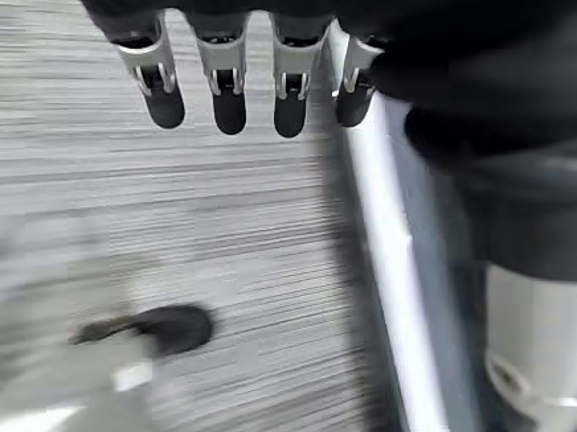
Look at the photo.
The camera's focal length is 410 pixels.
- Which is further off, the surface at (539, 293) or the surface at (180, 303)?
- The surface at (180, 303).
- Using depth, how far is the surface at (327, 159) from the surface at (180, 303) in centimeters?
- 30.8 cm.
- Depth reading at the surface at (327, 159) in centimeters?
- 65.0 cm.
- Please tell me the depth of the surface at (142, 286) as seen from the camera. Answer in centimeters.
- 54.2 cm.
- Depth reading at the surface at (105, 177) in centimeters?
- 54.2 cm.
- what is distance between the surface at (539, 293) and the surface at (105, 177)
Answer in centimeters.
- 55.2 cm.
